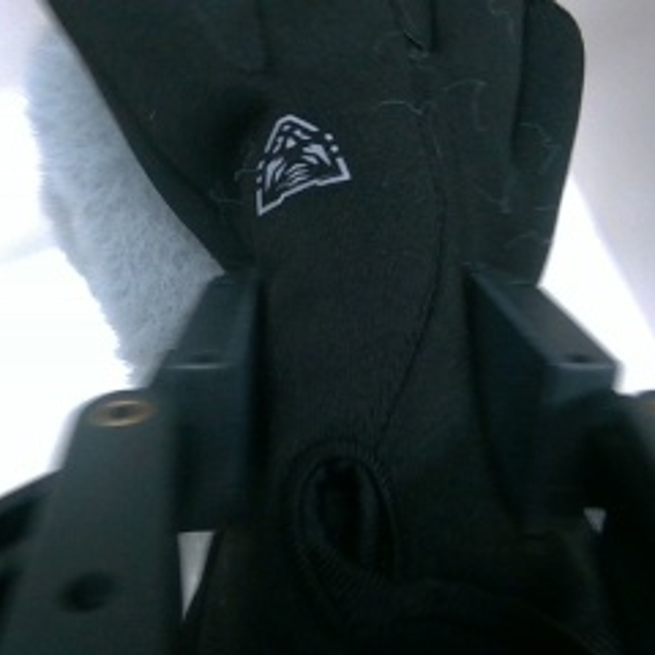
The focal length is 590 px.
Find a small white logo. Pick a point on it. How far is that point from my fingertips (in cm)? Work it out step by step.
Where the fingertips would meet: at (381, 361), depth ~ 11.2 cm
Small white logo: at (301, 165), depth ~ 10.5 cm
Ahead = object depth - fingertip depth = 10.5 - 11.2 = -0.7 cm
Right of the fingertips ~ -1.5 cm
Down from the fingertips ~ -3.5 cm
Straight-line distance = sqrt(ahead**2 + right**2 + down**2) = sqrt((-0.7)**2 + (-1.5)**2 + (-3.5)**2) = 3.9 cm
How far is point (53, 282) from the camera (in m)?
0.174
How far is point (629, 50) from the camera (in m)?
0.218
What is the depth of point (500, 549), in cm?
8.4
